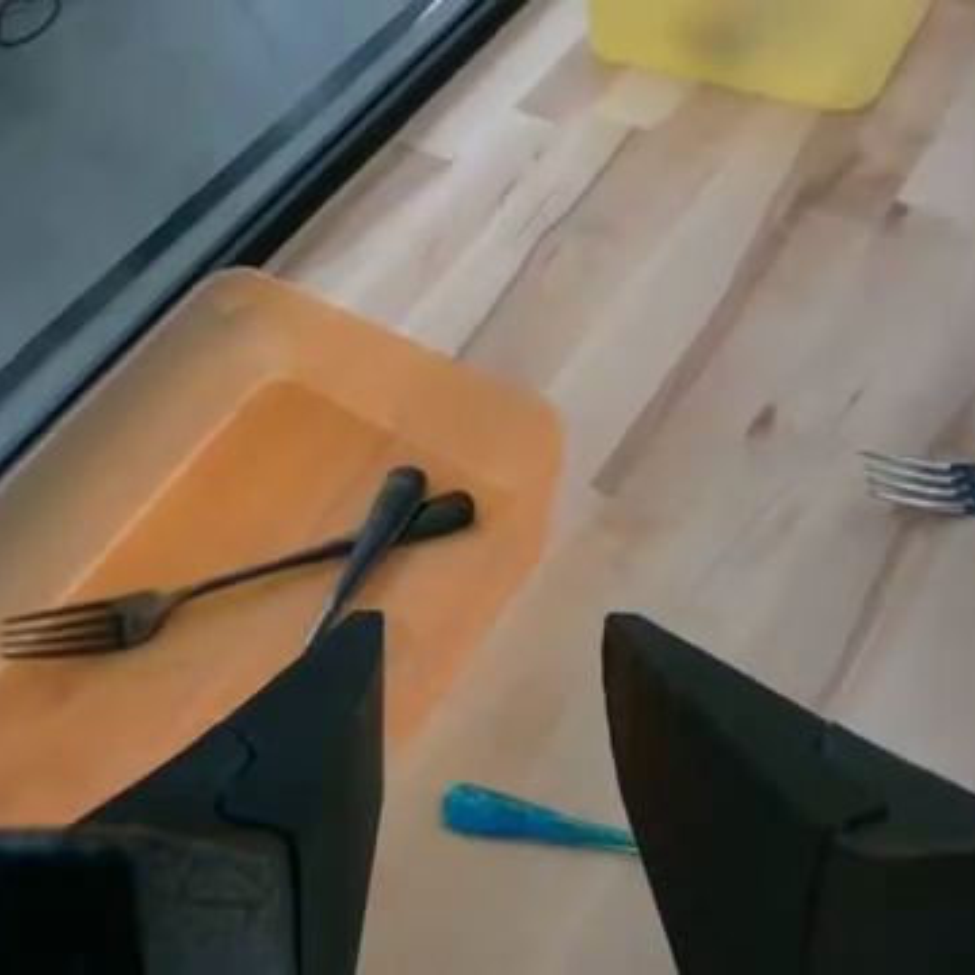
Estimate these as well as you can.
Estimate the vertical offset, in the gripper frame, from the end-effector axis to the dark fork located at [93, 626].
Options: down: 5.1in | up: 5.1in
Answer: down: 5.1in
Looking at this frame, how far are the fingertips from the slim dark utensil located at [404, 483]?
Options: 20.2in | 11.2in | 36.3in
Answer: 11.2in
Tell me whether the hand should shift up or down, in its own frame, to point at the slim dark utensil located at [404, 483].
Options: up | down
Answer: down
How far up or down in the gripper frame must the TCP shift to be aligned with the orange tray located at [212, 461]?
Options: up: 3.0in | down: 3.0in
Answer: down: 3.0in
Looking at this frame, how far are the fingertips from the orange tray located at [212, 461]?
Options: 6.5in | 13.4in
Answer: 13.4in
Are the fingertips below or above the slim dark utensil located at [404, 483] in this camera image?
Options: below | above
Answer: below
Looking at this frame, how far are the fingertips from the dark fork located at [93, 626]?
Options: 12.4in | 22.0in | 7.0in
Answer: 12.4in
